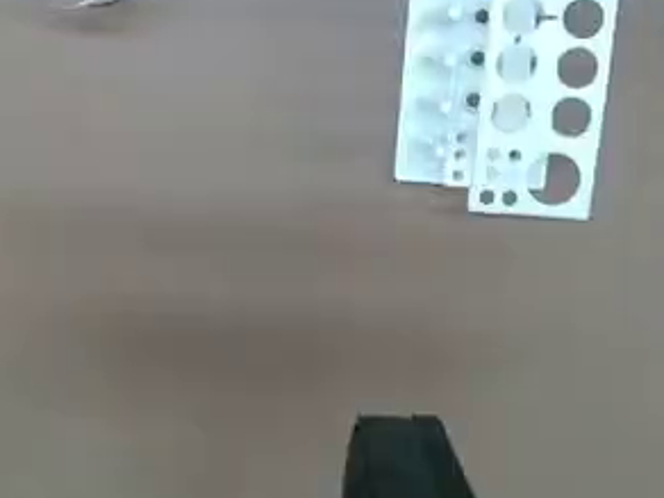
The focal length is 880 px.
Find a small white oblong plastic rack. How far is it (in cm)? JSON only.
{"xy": [551, 32], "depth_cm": 48.7}
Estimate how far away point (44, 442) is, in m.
0.633
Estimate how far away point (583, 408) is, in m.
0.620
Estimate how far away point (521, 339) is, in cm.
61.4
